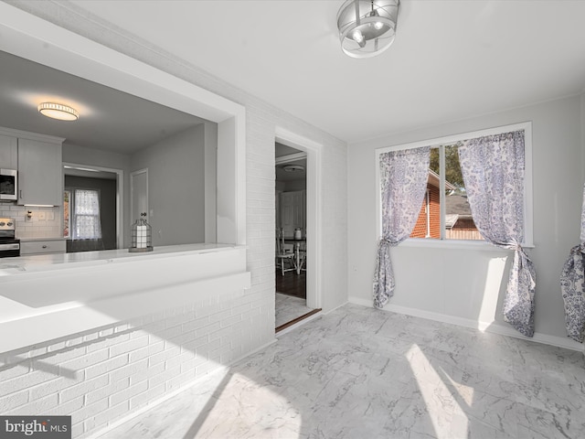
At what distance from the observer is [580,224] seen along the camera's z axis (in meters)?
2.55

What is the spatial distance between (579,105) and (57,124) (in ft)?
20.5

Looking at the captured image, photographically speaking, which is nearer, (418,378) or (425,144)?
(418,378)

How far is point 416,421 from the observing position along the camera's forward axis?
5.78 ft

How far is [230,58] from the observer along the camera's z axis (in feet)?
6.89

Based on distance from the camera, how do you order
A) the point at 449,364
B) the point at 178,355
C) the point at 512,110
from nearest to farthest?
the point at 178,355 < the point at 449,364 < the point at 512,110

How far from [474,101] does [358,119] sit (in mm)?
1209

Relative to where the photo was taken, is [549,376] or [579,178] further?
[579,178]

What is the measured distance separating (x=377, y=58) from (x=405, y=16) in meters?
0.45

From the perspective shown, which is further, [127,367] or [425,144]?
[425,144]

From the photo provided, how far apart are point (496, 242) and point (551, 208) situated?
60 cm

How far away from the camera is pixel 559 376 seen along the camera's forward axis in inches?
88.2

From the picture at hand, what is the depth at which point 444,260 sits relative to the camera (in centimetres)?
348

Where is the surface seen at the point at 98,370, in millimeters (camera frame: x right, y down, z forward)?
(-1203, 937, 1673)

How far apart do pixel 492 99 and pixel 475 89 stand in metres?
0.38

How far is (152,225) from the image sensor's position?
421 centimetres

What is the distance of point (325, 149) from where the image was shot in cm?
384

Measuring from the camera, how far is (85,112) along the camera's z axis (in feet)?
11.0

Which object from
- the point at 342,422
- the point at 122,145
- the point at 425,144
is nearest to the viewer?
the point at 342,422

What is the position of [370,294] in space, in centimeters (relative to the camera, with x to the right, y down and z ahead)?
(118, 112, 408)

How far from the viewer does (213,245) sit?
247cm

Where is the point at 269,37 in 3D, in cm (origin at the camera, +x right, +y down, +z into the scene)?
(-16, -125, 185)

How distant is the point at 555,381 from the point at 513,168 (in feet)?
6.86
